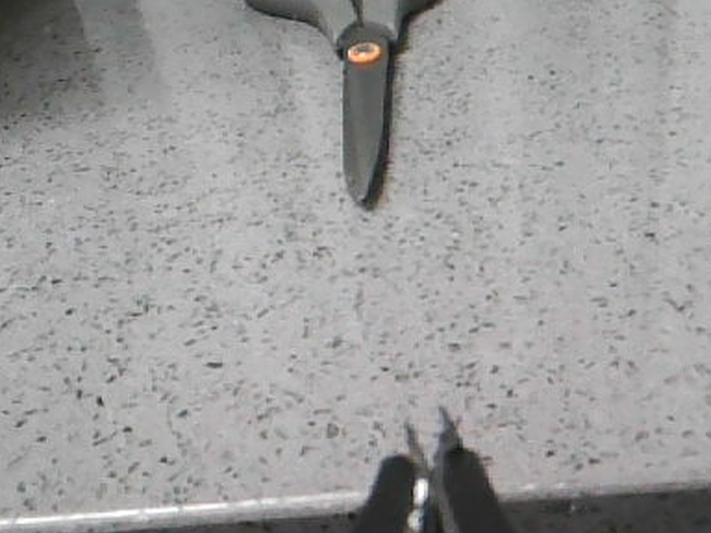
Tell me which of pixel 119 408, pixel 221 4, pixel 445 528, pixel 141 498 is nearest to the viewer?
pixel 445 528

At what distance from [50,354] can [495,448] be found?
0.106 m

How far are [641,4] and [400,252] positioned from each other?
6.58 inches

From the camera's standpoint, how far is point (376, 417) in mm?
184

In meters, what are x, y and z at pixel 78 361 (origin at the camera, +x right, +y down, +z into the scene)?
(-0.062, 0.022, 0.211)

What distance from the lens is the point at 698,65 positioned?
286 mm

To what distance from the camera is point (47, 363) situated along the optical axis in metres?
0.212

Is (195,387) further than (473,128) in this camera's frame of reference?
No

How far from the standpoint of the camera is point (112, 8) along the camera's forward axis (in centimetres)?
38.8

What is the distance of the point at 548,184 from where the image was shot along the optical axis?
24.3cm

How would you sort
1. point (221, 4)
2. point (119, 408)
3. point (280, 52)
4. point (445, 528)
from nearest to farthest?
point (445, 528)
point (119, 408)
point (280, 52)
point (221, 4)

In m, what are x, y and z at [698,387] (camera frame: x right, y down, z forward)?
(0.069, 0.024, 0.178)

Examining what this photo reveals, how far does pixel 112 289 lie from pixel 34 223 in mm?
45

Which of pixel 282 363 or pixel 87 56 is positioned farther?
pixel 87 56

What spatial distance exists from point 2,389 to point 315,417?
72 mm

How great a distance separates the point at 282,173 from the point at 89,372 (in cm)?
8.6

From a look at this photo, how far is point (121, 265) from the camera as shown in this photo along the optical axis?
23.9cm

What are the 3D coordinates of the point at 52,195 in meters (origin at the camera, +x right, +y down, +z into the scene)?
(-0.087, -0.021, 0.272)

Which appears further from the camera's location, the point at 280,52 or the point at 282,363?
the point at 280,52

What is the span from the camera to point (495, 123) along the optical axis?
0.274m

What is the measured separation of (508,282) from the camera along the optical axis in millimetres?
212

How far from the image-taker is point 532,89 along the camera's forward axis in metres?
0.287

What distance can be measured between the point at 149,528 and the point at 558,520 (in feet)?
0.250
